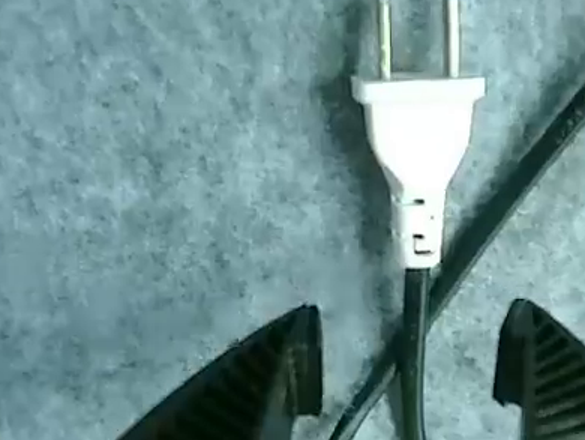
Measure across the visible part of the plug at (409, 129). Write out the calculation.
Physical span ≈ 1.8 cm
Edge pixels: (371, 141), (472, 112)
Apparent span = √((472 - 371)² + (141 - 112)²) = 105 px
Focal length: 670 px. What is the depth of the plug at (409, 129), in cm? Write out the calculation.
Depth = focal length × physical span / apparent span = 670 × 1.8 / 105 = 11.5 cm
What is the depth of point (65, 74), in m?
0.124
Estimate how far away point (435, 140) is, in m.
0.120
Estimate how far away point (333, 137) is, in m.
0.132
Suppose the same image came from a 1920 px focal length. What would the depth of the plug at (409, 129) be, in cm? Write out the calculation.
Depth = focal length × physical span / apparent span = 1920 × 1.8 / 105 = 32.9 cm
